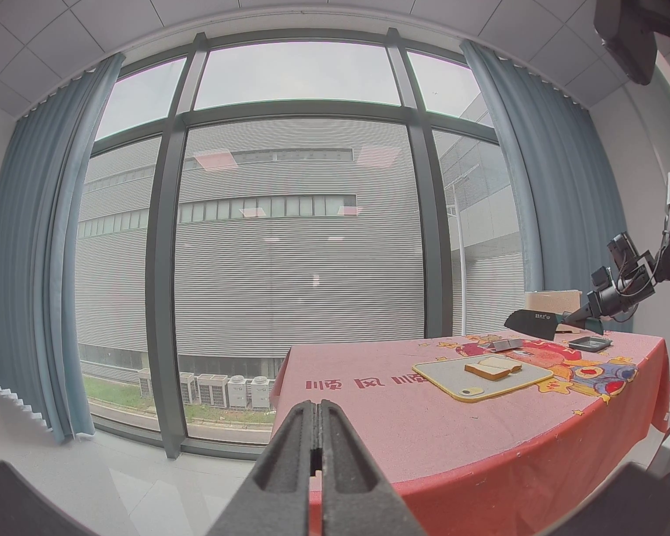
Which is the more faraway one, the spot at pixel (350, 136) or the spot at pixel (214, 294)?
The spot at pixel (350, 136)
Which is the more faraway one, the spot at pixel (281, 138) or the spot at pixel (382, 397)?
The spot at pixel (281, 138)
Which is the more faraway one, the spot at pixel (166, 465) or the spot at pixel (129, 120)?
The spot at pixel (129, 120)
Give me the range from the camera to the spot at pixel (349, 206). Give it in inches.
48.6 in
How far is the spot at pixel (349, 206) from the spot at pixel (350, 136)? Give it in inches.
17.8 in
